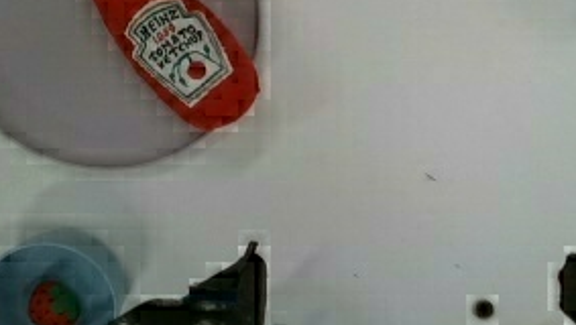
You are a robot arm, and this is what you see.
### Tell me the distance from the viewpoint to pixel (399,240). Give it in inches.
19.6 inches

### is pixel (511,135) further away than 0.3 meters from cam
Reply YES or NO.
YES

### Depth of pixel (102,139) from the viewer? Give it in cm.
49.8 centimeters

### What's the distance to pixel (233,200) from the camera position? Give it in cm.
50.9 centimeters

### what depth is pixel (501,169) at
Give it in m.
0.503 meters

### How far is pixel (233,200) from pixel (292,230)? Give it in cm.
5.4 centimeters

